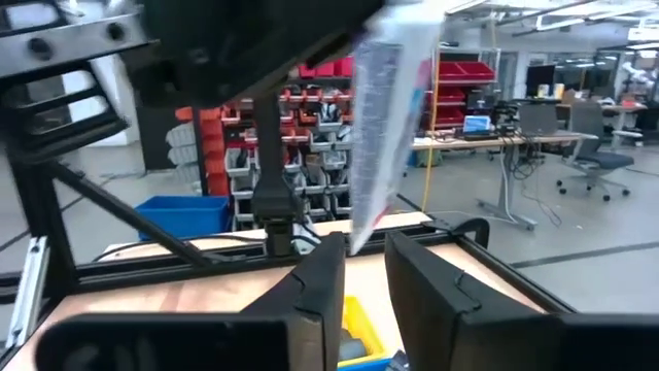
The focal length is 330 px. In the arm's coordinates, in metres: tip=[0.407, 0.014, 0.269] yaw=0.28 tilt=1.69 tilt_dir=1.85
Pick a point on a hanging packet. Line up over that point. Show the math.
Hanging packet: at (389, 113)
Spot straight below the gripper: (363, 243)
Error right in the picture ≈ 0.009 m
Error up in the picture ≈ 0.001 m
Picture right, in the arm's axes = (cos(yaw), sin(yaw)) = (cos(0.28), sin(0.28)) = (0.961, 0.276)
Picture up, in the arm's axes = (-sin(yaw), cos(yaw)) = (-0.276, 0.961)
Move = error right × picture right + error up × picture up = 0.009 × (0.961, 0.276) + 0.001 × (-0.276, 0.961) = (0.008, 0.003) m
Target = tip + move = (0.407, 0.014) + (0.008, 0.003) = (0.415, 0.017) m
Distance to move = √(0.008² + 0.003²) = 0.009 m
Lined up before the move (within 0.02 m)? 0.009 < 0.02, so yes
